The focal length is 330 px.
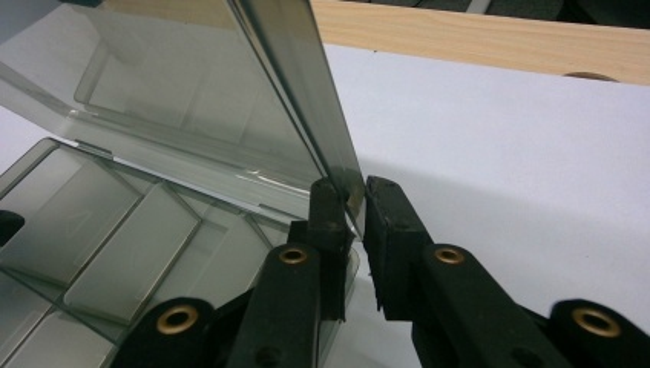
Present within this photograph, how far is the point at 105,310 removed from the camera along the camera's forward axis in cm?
14.7

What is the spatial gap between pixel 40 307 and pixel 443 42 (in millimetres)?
326

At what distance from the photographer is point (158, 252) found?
0.17 metres

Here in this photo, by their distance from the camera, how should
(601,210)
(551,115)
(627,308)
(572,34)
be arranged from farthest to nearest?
1. (572,34)
2. (551,115)
3. (601,210)
4. (627,308)

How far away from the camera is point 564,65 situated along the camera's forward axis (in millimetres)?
243

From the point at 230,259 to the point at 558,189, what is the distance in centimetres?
16.1

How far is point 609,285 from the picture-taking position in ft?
0.46

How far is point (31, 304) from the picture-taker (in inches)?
6.56

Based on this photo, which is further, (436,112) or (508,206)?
(436,112)

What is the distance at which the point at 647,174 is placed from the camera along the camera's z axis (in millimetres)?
163

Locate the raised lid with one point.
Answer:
(292, 98)

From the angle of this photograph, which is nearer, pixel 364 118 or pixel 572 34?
pixel 364 118

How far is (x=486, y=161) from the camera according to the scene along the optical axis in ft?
0.60

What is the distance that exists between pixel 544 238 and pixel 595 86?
0.363 feet

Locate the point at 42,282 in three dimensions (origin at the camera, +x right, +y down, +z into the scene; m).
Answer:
(-0.135, 0.048, 0.158)

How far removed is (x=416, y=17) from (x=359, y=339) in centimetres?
28.1

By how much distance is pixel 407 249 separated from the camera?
7.5 centimetres

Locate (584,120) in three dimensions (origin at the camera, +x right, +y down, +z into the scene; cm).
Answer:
(14.7, -3.5, 18.6)
